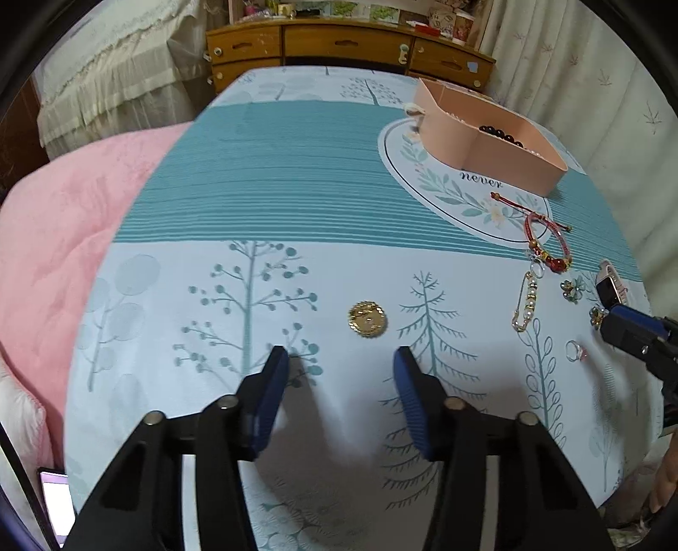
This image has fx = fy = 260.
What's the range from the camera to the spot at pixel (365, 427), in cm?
11.5
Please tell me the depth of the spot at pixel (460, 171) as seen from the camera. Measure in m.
0.214
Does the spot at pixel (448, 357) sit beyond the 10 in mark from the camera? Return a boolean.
false
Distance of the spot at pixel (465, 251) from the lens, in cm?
16.8
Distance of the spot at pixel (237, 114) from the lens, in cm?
24.6
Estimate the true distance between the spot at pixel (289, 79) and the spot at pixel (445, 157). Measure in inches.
11.3
